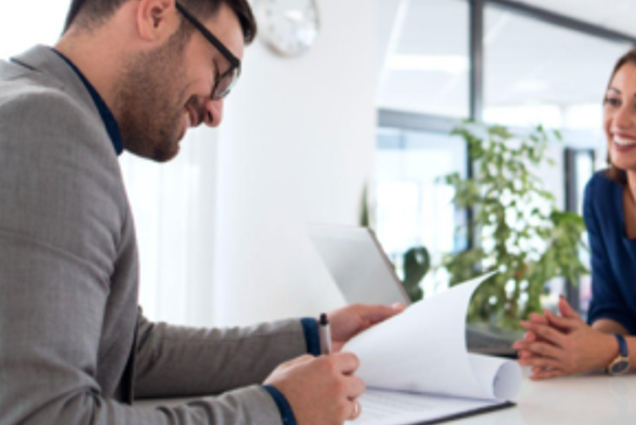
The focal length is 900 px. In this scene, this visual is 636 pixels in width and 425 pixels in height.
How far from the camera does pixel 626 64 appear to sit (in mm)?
2070

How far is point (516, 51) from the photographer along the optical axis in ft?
22.3

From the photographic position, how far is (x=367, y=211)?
4430 mm

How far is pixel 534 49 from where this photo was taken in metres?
6.93

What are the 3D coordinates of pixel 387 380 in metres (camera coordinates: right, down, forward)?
(0.11, 0.26, 1.44)

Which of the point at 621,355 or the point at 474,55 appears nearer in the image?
the point at 621,355

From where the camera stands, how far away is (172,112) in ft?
4.29

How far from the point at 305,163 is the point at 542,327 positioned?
101 inches

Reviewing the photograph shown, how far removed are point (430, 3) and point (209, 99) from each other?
14.4 feet

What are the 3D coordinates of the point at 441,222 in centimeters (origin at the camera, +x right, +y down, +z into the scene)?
(74, 5, 537)

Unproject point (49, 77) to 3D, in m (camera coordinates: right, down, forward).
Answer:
(-0.36, -0.18, 1.19)

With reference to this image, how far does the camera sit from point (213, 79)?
135 centimetres

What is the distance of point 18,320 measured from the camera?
90 cm

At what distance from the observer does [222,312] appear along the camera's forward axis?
3848 mm

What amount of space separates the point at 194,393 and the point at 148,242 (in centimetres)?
203

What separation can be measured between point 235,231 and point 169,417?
288 centimetres

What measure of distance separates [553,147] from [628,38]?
1.20 meters

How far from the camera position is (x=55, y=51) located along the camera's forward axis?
126 centimetres

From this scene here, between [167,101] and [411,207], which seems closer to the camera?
[167,101]

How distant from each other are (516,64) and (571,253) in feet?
8.17

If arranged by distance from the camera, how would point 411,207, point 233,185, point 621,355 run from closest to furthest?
point 621,355 → point 233,185 → point 411,207

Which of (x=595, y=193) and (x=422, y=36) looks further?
(x=422, y=36)

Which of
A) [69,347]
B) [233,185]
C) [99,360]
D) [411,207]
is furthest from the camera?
[411,207]
